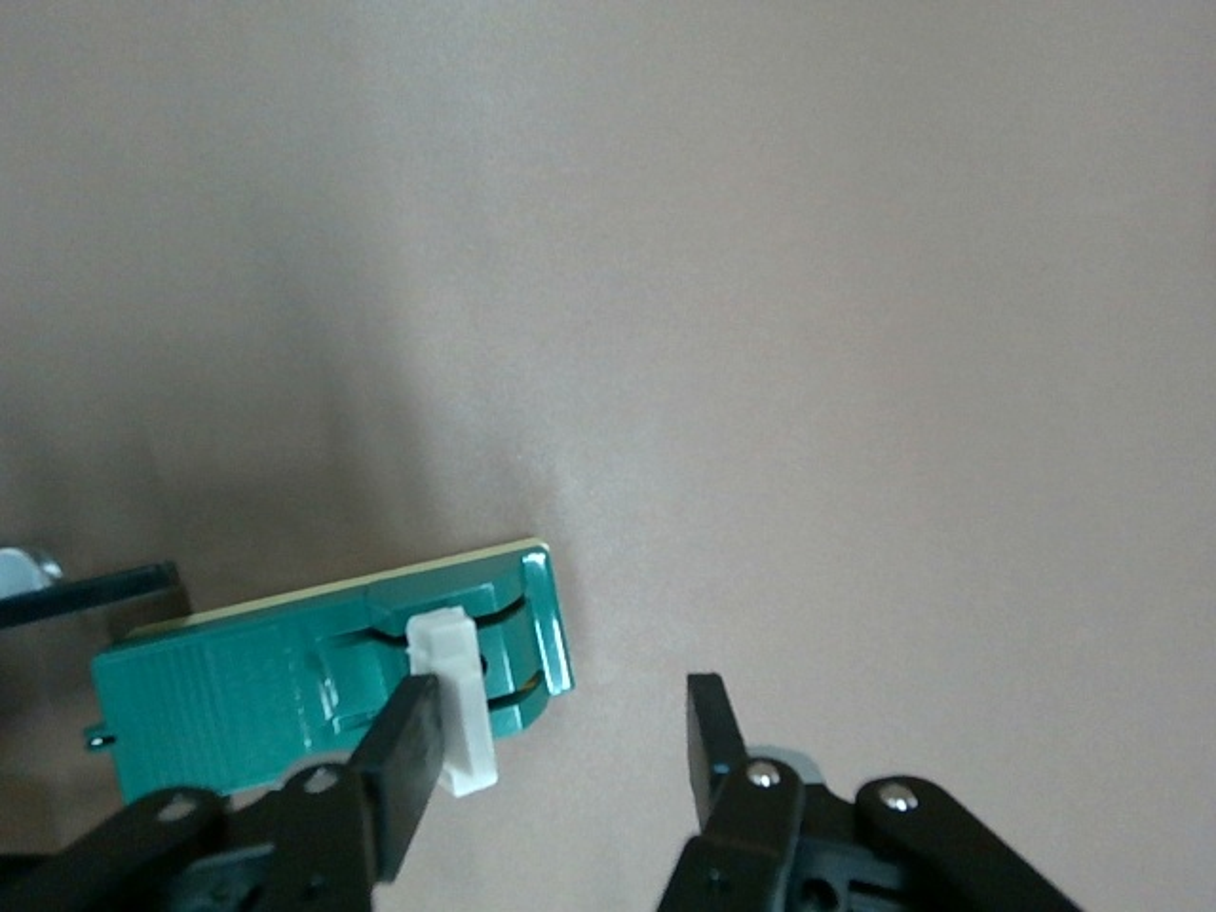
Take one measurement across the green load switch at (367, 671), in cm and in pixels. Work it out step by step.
True size ≈ 12.1 cm
Edges: (88, 734), (560, 628)
Size in pixels = √((560 − 88)² + (734 − 628)²) = 484 px
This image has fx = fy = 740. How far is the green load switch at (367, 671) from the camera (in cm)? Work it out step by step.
Distance = focal length × true size ÷ size in pixels = 740 × 12.1 ÷ 484 = 18.5 cm
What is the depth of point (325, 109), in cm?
22.1
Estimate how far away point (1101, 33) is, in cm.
29.4
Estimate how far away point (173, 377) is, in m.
0.211
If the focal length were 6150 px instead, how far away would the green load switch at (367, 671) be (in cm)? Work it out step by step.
Distance = focal length × true size ÷ size in pixels = 6150 × 12.1 ÷ 484 = 153.8 cm
